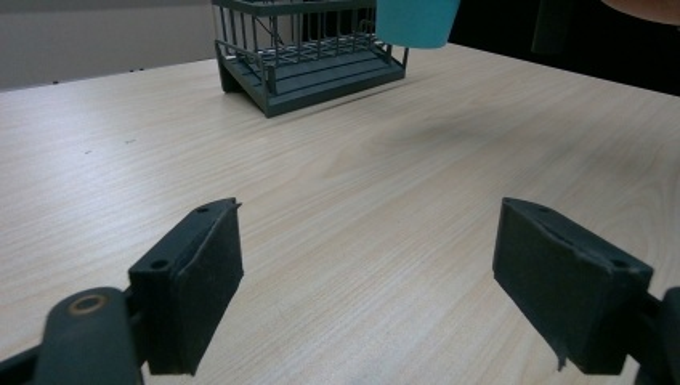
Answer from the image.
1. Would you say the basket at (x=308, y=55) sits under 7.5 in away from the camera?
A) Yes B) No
B
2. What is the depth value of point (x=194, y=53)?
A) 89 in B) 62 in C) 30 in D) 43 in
B
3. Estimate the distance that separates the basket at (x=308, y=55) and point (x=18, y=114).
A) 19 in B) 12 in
B
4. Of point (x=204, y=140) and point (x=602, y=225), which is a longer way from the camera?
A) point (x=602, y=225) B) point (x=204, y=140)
B
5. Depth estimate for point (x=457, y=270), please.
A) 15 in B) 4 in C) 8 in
C
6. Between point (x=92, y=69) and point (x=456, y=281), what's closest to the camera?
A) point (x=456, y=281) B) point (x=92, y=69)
A
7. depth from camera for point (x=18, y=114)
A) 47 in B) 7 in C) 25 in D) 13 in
D
